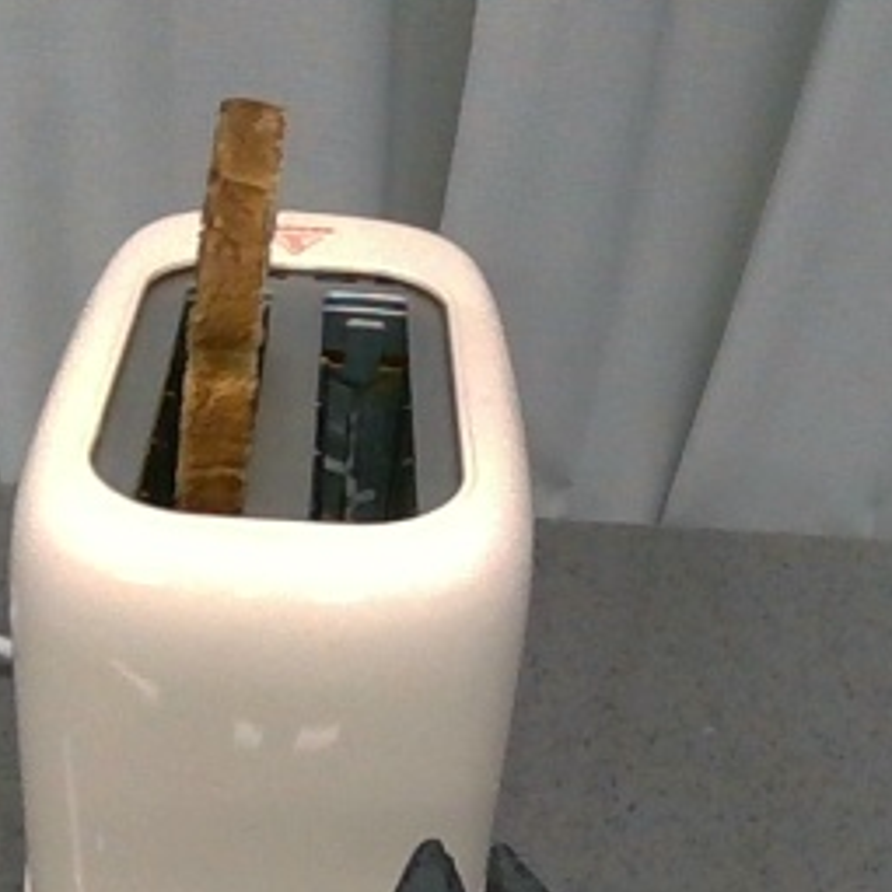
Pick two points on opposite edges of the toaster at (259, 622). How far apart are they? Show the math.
True size ≈ 12.0 cm
Edges: (12, 622), (522, 622)
Size in the image = 522 - 12 = 510 px
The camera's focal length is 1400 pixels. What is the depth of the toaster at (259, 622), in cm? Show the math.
Distance = focal length × true size / size in the image = 1400 × 12.0 / 510 = 32.9 cm
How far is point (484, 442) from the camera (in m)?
0.35
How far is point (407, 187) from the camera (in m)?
0.57
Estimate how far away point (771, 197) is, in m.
0.53
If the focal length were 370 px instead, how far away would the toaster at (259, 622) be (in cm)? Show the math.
Distance = focal length × true size / size in the image = 370 × 12.0 / 510 = 8.7 cm
